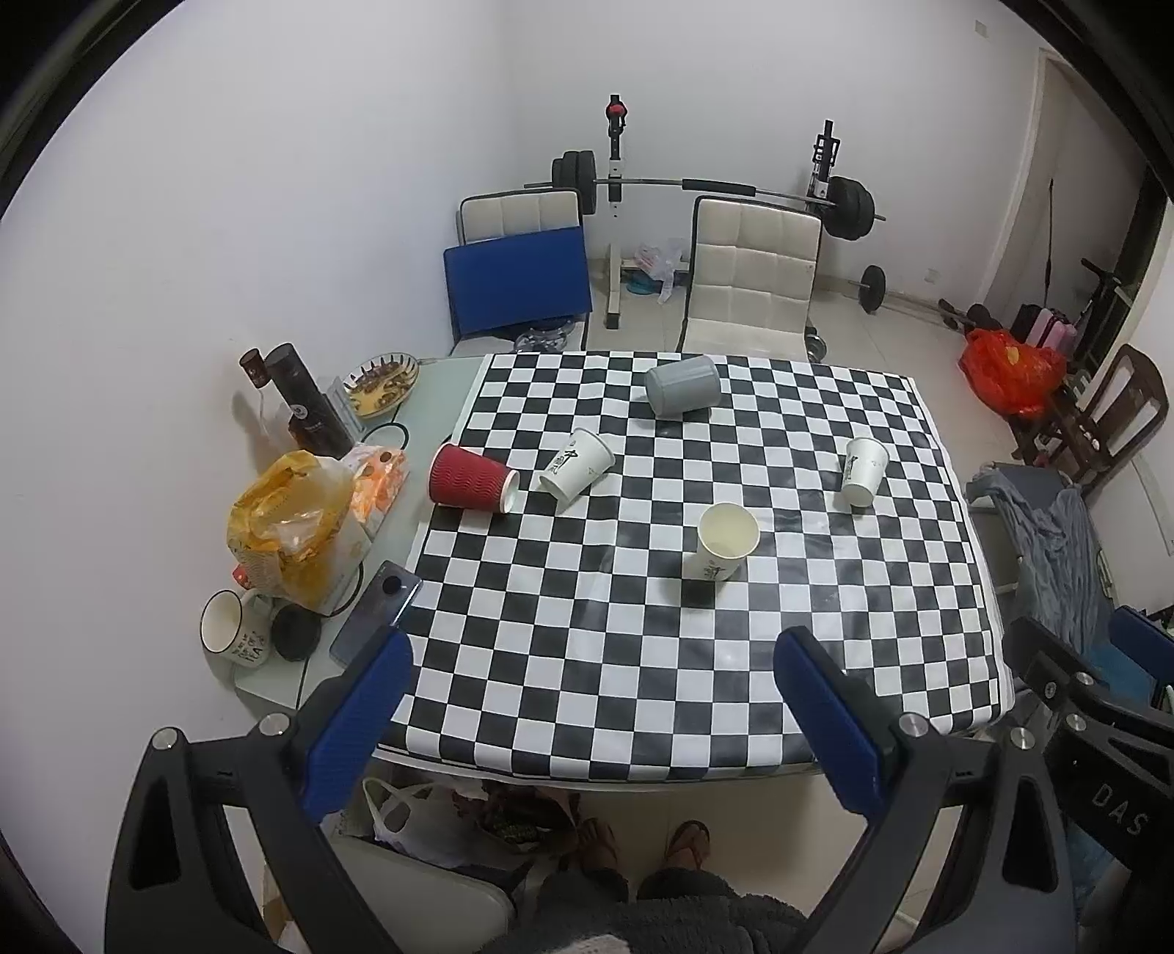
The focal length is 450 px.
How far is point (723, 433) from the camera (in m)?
0.734
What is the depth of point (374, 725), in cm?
8.9
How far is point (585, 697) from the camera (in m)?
0.507
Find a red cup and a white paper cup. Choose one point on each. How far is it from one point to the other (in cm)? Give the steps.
Red cup: at (462, 478), depth ≈ 61.5 cm
White paper cup: at (585, 459), depth ≈ 64.1 cm
Gap across the image ≈ 17.3 cm
Depth gap = 64.1 − 61.5 = 2.6 cm
Straight-line distance = √(gap across the image² + depth gap²) = √(17.3² + 2.6²) = 17.5 cm
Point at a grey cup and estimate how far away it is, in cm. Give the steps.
Location: (682, 385)
Edges: (647, 396), (720, 378)
Size in pixels = √((720 − 647)² + (396 − 378)²) = 75 px
Physical size ≈ 12.5 cm
Distance from the camera = focal length × physical size ÷ size in pixels = 450 × 12.5 ÷ 75 = 75.0 cm
